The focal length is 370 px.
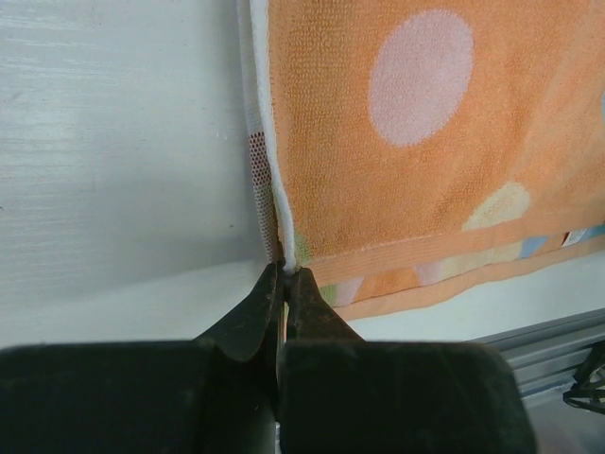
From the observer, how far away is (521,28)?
13.7 centimetres

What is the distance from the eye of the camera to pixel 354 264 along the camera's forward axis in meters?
0.18

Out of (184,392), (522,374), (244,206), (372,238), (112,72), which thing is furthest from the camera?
(522,374)

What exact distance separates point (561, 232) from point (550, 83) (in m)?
0.10

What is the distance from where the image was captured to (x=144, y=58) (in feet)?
0.35

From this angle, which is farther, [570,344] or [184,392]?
[570,344]

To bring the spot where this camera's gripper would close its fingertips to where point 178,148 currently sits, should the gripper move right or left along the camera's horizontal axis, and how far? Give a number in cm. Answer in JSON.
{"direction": "left", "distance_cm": 3.7}

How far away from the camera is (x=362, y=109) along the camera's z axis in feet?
0.44

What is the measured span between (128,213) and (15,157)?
0.04 m

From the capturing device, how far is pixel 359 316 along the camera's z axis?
206 millimetres

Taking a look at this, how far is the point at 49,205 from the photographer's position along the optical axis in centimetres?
12.1

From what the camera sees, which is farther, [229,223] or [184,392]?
[229,223]

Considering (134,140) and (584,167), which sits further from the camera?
(584,167)

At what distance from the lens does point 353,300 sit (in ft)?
0.64

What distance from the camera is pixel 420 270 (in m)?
0.20

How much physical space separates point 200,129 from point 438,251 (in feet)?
0.43

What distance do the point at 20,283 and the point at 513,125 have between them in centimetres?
20.6

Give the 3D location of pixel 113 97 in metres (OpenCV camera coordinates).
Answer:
(-0.058, -0.041, 0.110)

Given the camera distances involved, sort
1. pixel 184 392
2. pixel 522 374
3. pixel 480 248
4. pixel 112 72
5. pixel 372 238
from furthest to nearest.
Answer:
pixel 522 374 → pixel 480 248 → pixel 372 238 → pixel 112 72 → pixel 184 392

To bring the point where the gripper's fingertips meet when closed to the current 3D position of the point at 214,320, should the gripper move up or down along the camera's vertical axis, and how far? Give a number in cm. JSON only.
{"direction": "down", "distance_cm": 2.5}

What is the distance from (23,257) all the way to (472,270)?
215 millimetres

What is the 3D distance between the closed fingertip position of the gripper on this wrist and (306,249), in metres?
0.02

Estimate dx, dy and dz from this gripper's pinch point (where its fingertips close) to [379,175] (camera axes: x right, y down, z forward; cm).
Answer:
(3.7, -4.0, 0.4)

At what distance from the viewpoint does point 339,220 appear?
0.16 meters

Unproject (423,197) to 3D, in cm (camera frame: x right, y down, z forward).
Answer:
(5.3, -1.6, 16.6)

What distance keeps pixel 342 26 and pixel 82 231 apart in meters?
0.11

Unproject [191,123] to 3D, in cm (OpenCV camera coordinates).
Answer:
(-3.8, -3.6, 12.2)
